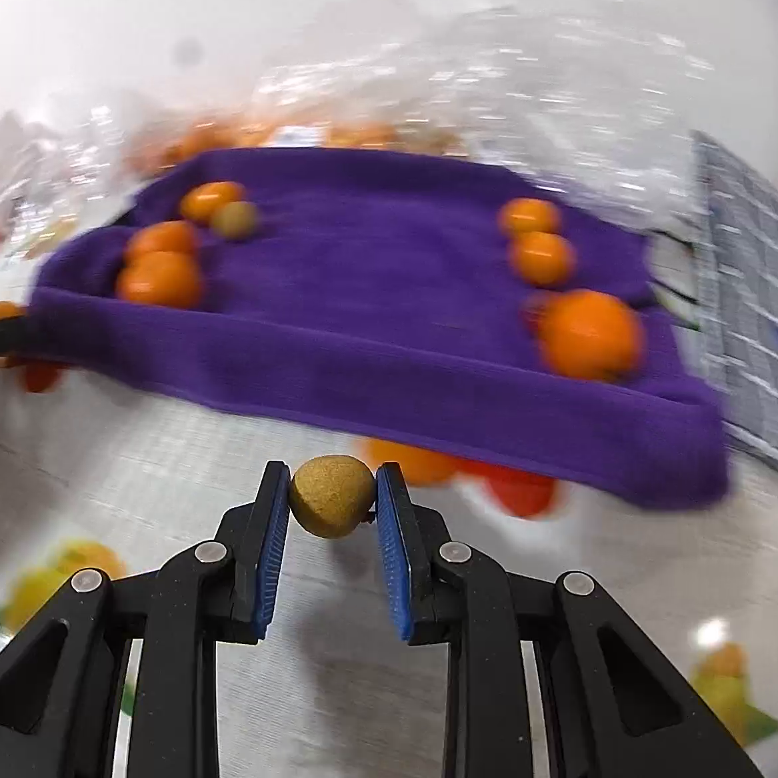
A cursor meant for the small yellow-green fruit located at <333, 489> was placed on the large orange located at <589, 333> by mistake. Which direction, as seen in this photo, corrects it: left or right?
left
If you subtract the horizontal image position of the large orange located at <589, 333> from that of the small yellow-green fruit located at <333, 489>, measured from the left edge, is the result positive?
no
